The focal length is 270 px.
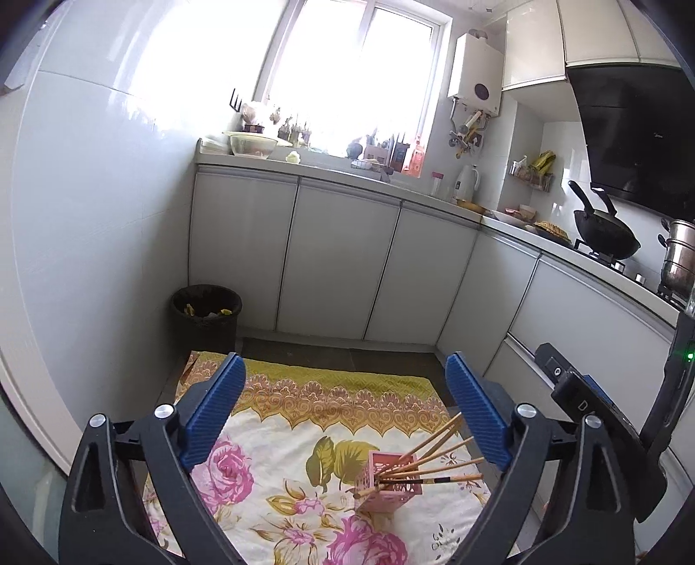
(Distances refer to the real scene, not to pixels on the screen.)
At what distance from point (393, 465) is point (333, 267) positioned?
810mm

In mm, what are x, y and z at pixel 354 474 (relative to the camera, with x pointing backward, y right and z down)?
(-386, 11, 334)

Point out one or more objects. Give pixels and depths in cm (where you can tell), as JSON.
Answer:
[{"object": "wok", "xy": [608, 235]}, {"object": "black waste bin", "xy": [204, 313]}, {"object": "pink slotted holder", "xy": [389, 483], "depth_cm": 30.0}, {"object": "steel pot", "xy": [678, 261]}, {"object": "floral cloth", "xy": [278, 474], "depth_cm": 35.3}]

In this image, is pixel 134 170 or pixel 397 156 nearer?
pixel 134 170

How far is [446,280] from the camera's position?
1181 mm

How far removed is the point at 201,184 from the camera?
2.737ft

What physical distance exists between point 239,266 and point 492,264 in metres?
1.028

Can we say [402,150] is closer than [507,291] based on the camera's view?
No

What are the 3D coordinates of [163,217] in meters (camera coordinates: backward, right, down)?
(-0.650, -0.556, -0.200)

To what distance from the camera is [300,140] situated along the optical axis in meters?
1.363

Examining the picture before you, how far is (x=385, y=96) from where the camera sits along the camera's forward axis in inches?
54.10

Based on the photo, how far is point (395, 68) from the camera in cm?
130.2

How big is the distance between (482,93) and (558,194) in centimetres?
76.4

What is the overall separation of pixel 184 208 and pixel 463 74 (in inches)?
64.77

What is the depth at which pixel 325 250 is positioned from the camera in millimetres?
1027

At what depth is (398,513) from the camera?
32.1 centimetres

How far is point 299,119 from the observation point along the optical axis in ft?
4.343

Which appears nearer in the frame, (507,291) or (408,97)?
(507,291)
